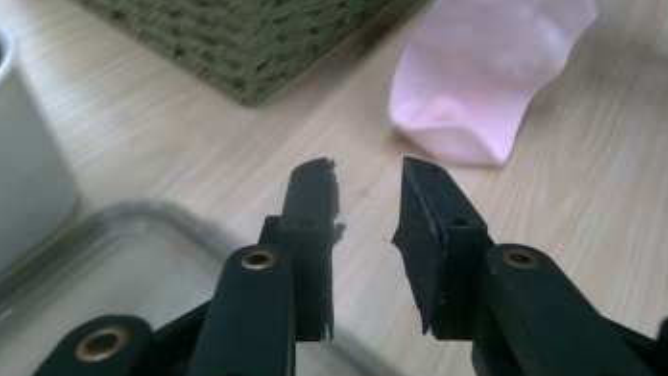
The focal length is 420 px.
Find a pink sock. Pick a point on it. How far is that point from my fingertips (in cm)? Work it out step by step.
Where the fingertips would meet: pixel (362, 194), depth ≈ 11.4 cm
Pink sock: pixel (511, 14), depth ≈ 20.4 cm
Ahead = object depth − fingertip depth = 20.4 − 11.4 = 9.0 cm
Right of the fingertips ≈ 8.1 cm
Down from the fingertips ≈ -8.3 cm
Straight-line distance = √(ahead² + right² + down²) = √(9.0² + 8.1² + (-8.3)²) = 14.7 cm
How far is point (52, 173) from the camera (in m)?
0.155
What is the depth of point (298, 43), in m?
0.233
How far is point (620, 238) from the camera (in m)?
0.201
